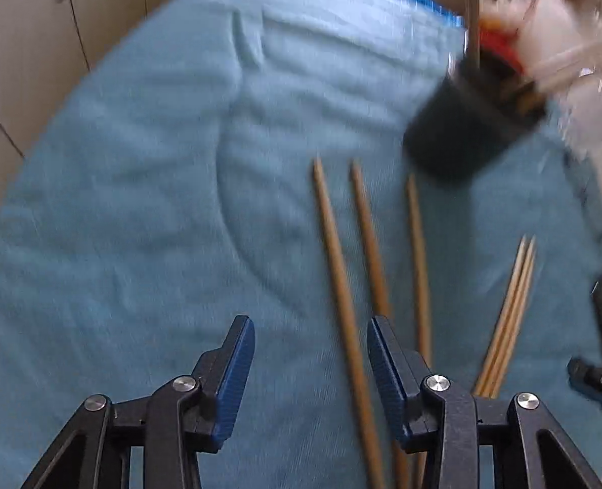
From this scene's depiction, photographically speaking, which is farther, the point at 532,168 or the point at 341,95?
the point at 532,168

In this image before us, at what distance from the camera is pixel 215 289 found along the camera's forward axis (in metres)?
0.17

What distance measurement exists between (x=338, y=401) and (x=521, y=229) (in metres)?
0.23

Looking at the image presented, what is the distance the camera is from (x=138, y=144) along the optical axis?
185mm

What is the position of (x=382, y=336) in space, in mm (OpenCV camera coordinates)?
(27, 31, 99)

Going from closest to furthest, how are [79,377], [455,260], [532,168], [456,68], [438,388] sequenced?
[438,388] → [79,377] → [456,68] → [455,260] → [532,168]

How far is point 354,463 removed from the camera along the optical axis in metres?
0.15

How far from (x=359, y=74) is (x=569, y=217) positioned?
308 millimetres

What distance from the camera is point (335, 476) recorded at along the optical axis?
143 millimetres

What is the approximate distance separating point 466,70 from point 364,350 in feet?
0.61

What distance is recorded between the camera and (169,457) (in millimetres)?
50

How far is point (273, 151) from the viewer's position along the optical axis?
0.21m

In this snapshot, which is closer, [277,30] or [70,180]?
[70,180]

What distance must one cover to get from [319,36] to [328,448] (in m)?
0.35

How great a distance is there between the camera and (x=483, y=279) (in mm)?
213

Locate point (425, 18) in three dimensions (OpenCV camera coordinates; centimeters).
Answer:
(18.7, -34.6, 35.5)

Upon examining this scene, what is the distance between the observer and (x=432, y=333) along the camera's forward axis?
0.19 metres
